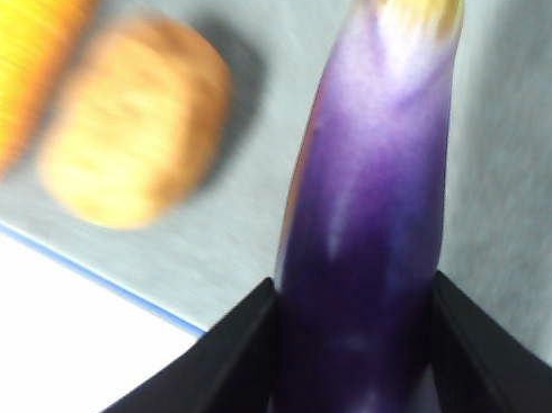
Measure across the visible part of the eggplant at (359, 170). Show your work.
Real size ≈ 3.0 cm
Edge pixels: (297, 162), (444, 181)
Size in pixels = sqrt((444 - 297)^2 + (181 - 162)^2) = 148 px
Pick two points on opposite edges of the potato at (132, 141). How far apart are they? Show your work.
Real size ≈ 9.2 cm
Edge pixels: (99, 225), (179, 23)
Size in pixels = sqrt((179 - 99)^2 + (225 - 23)^2) = 217 px
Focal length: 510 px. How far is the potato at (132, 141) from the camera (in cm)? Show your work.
Distance = focal length * real size / size in pixels = 510 * 9.2 / 217 = 21.6 cm
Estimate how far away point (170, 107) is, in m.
0.202
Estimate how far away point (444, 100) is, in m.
0.101
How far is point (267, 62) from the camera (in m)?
0.241
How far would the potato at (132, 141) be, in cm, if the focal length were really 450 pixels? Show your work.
Distance = focal length * real size / size in pixels = 450 * 9.2 / 217 = 19.1 cm
